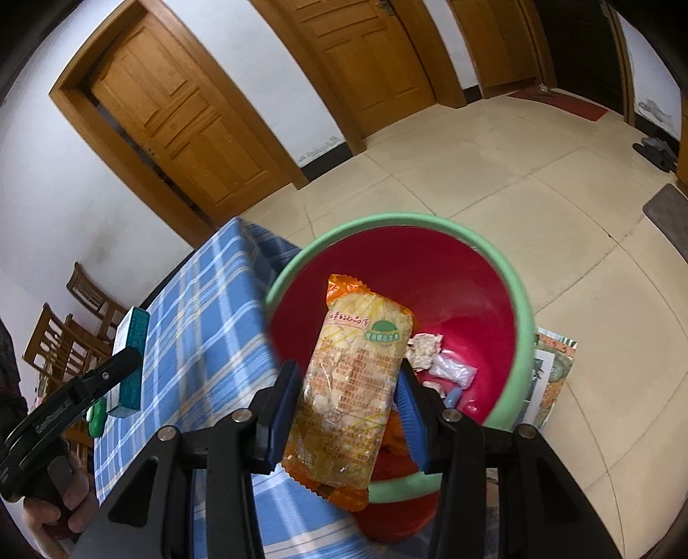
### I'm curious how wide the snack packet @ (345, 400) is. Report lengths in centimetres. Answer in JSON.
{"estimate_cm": 3.8}

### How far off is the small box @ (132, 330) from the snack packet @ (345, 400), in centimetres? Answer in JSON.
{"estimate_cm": 19.7}

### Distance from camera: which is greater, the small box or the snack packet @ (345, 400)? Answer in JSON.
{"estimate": "small box"}

